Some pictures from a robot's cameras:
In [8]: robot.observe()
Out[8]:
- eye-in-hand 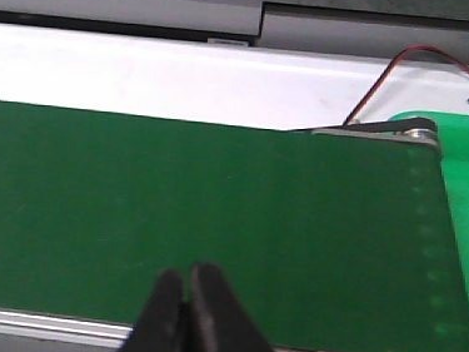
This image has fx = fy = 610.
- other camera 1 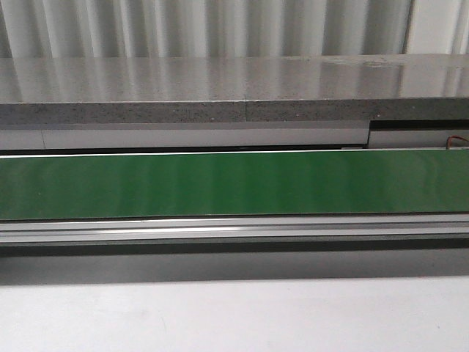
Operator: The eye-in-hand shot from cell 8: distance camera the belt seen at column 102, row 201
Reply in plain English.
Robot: The belt seen at column 102, row 201 sits about 34.3 centimetres away.
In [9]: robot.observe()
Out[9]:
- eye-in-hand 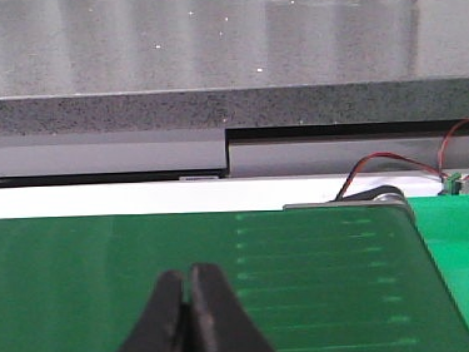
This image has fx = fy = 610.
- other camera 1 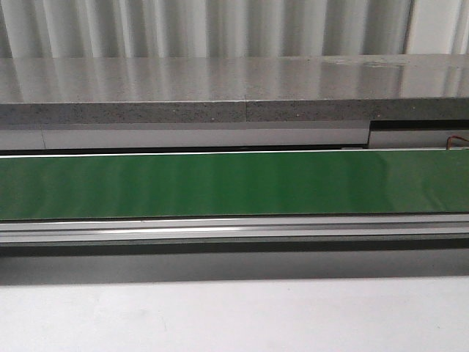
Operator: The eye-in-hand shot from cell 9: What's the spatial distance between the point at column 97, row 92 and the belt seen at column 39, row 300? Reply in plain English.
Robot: I get 26.7 centimetres.
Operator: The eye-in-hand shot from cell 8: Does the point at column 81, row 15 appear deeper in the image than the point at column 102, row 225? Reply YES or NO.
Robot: YES
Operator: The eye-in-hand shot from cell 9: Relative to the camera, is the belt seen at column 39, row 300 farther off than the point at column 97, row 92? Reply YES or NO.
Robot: NO
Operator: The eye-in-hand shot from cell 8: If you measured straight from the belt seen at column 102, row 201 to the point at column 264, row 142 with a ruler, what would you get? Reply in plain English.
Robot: Straight line: 10.8 centimetres.
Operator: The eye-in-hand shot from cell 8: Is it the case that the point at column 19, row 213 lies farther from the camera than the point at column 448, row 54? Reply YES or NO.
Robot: NO
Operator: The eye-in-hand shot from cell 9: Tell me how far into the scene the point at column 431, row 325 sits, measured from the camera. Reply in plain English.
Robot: 29.7 centimetres from the camera.
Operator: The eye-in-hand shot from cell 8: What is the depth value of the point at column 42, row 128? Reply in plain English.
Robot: Depth: 37.8 centimetres.
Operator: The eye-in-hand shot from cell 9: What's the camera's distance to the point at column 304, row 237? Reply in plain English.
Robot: Approximately 36.6 centimetres.
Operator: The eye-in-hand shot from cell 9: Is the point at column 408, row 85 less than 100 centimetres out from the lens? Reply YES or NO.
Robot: YES
